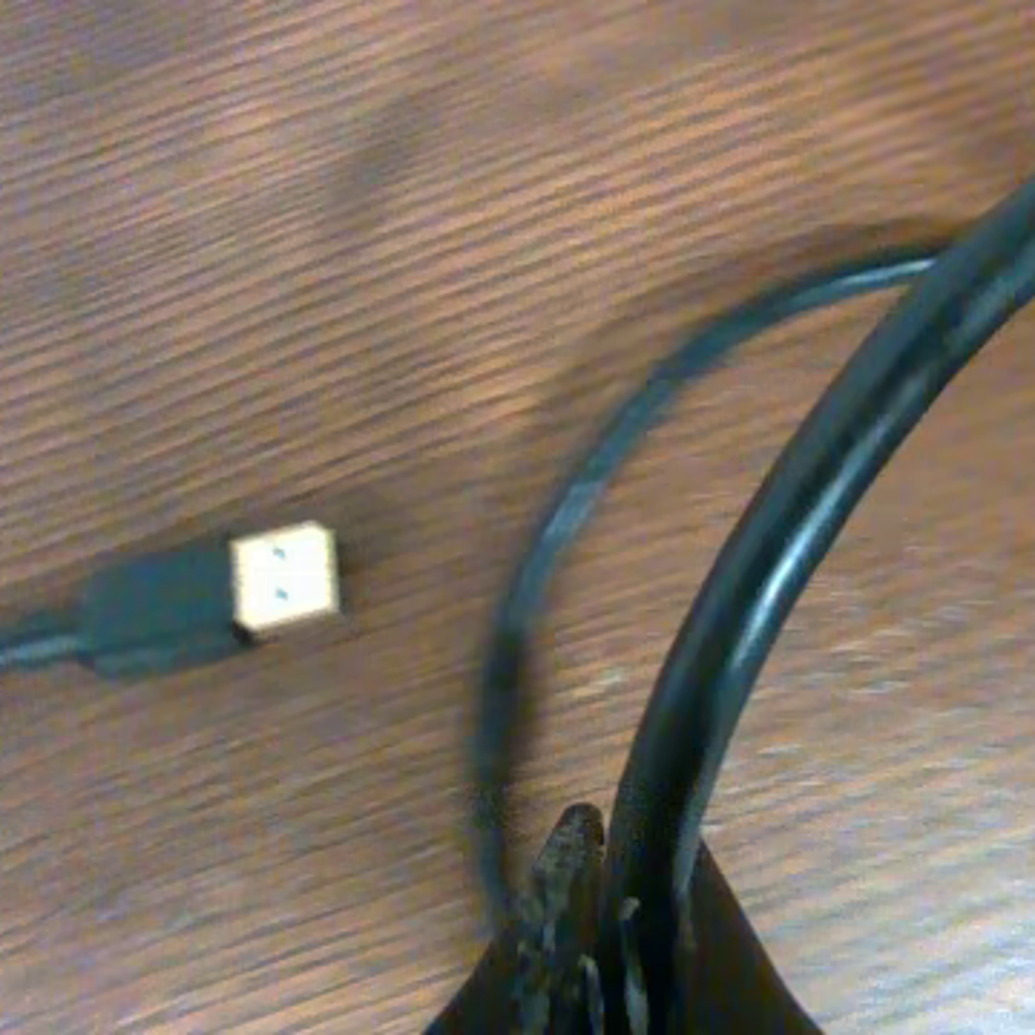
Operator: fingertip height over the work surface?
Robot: 31 millimeters
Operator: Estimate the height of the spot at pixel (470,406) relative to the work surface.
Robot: 0 millimeters
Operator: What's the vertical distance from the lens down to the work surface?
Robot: 130 millimeters
